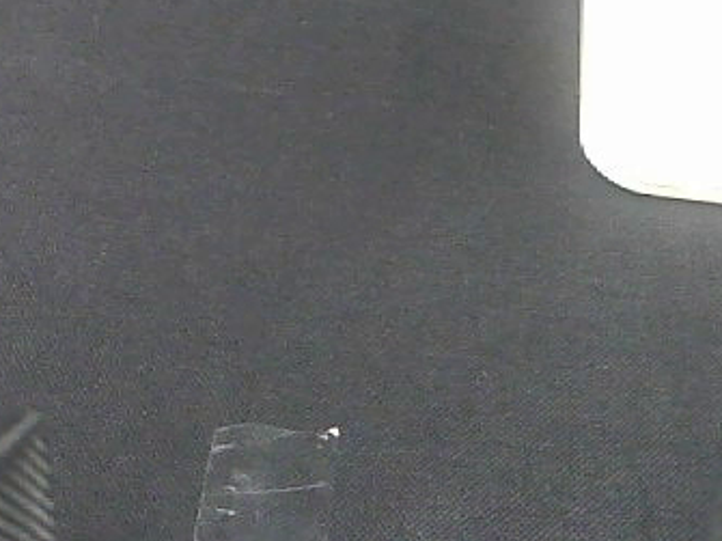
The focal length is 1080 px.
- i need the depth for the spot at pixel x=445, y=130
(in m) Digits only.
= 0.477
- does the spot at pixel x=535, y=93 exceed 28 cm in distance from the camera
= Yes.
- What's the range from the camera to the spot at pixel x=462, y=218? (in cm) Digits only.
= 44.7
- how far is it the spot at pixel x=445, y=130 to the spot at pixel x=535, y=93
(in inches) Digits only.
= 1.9
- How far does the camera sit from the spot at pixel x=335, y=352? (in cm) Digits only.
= 40.8
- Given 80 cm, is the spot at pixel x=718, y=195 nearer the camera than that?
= Yes.
